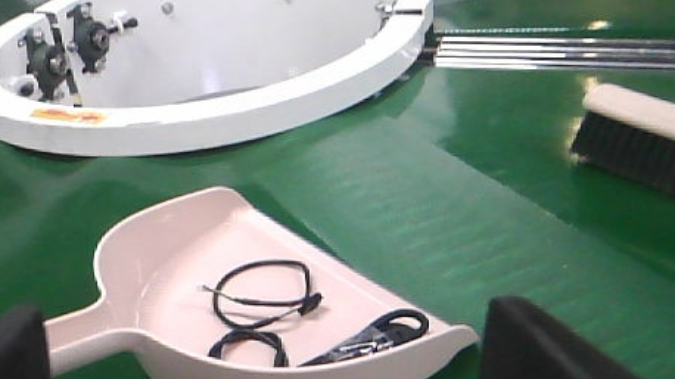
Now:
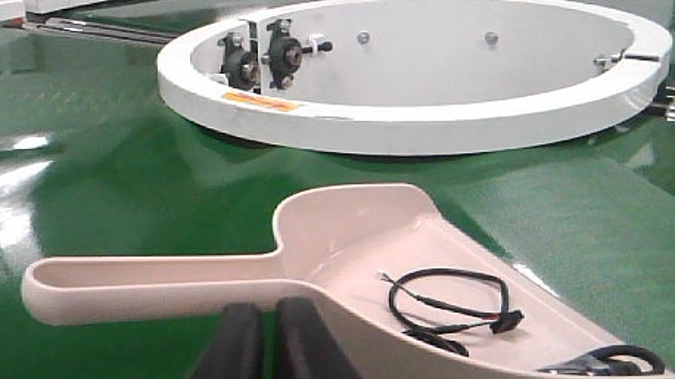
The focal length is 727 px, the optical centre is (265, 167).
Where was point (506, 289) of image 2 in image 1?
[308, 272]
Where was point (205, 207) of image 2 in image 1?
[33, 238]
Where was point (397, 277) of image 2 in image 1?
[216, 283]
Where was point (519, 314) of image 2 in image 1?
[319, 296]
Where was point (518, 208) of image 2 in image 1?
[316, 184]
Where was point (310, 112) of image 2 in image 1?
[120, 121]
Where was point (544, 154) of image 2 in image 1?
[337, 122]
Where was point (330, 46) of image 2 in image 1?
[136, 22]
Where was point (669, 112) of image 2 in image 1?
[436, 58]
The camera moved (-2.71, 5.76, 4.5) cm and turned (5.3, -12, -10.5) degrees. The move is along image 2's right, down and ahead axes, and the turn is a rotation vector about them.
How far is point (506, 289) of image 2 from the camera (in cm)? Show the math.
In image 1: (308, 272)
Lens distortion: small
With the camera's turn undone = (308, 272) rotated by (-5.3, 12, 10.5) degrees = (439, 367)
Shift in y = 367 - 289 = 78 px
Pixels from centre = 367 - 167 = 200 px
Depth = (focal length * move down - pixels from centre * move ahead) / shift = (727 * 5.76 - 200 * 4.5) / 78 = (4187.52 - 900) / 78 = 3287.52 / 78 = 42.1 cm
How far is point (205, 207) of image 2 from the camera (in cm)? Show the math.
In image 1: (33, 238)
Lens distortion: small
With the camera's turn undone = (33, 238) rotated by (-5.3, 12, 10.5) degrees = (176, 273)
Shift in y = 273 - 207 = 66 px
Pixels from centre = 273 - 167 = 106 px
Depth = (focal length * move down - pixels from centre * move ahead) / shift = (727 * 5.76 - 106 * 4.5) / 66 = (4187.52 - 477) / 66 = 3710.52 / 66 = 56.2 cm
